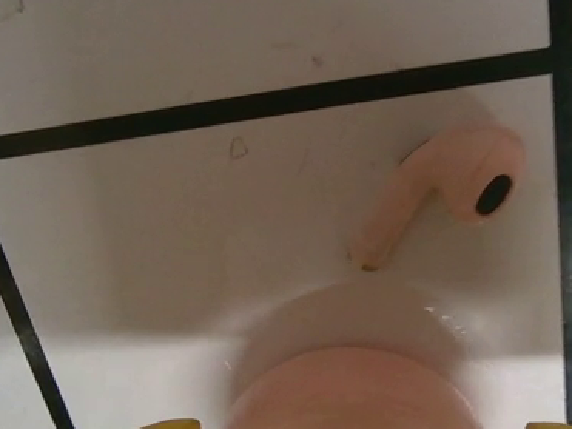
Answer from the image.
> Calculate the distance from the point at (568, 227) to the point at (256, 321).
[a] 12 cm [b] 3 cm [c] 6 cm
c
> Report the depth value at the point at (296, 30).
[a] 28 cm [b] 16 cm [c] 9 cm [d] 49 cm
c
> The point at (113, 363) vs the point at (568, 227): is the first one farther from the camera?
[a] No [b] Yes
b
